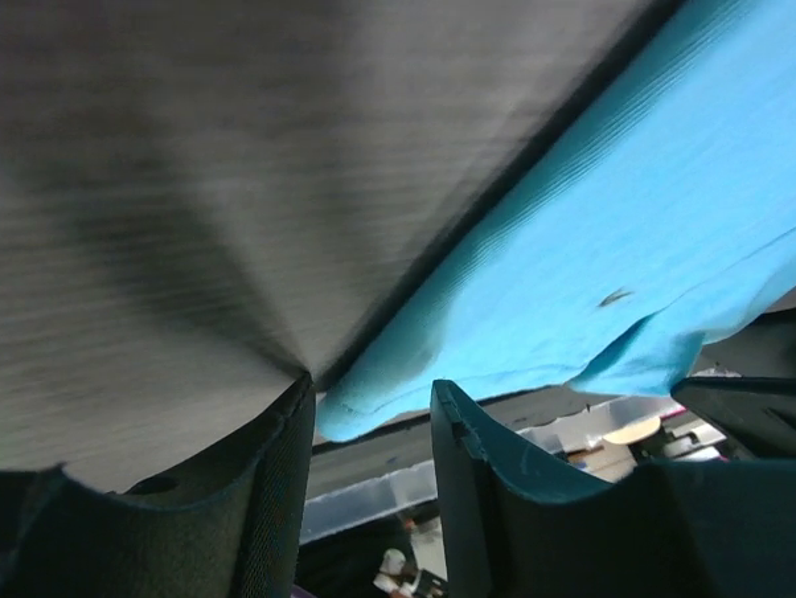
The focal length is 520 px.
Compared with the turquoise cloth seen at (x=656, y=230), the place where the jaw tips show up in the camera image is lower.
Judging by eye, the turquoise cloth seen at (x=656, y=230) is 5.0 inches from the camera.
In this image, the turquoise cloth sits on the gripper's right.
